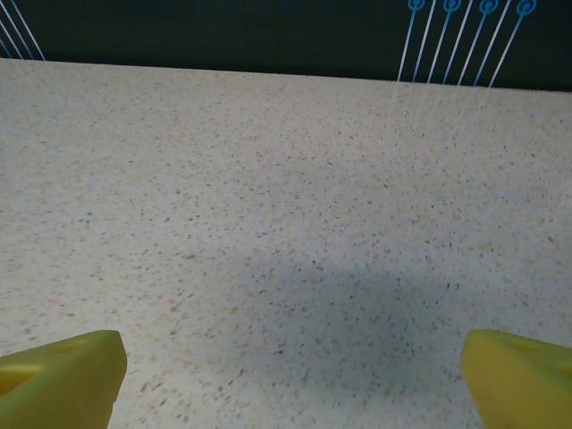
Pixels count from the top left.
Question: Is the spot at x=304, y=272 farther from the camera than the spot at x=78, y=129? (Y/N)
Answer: N.

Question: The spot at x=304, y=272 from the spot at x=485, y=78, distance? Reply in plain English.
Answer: Taking depth into account, the spot at x=304, y=272 and the spot at x=485, y=78 are 13.8 in apart.

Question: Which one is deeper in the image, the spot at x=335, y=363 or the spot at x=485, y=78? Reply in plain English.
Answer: Of the two, the spot at x=485, y=78 and the spot at x=335, y=363, the farther is the spot at x=485, y=78.

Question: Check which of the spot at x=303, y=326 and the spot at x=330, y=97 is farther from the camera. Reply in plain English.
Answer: Depth comparison of the spot at x=303, y=326 and the spot at x=330, y=97: the farther is the spot at x=330, y=97.

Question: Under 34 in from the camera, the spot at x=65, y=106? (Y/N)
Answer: Y.

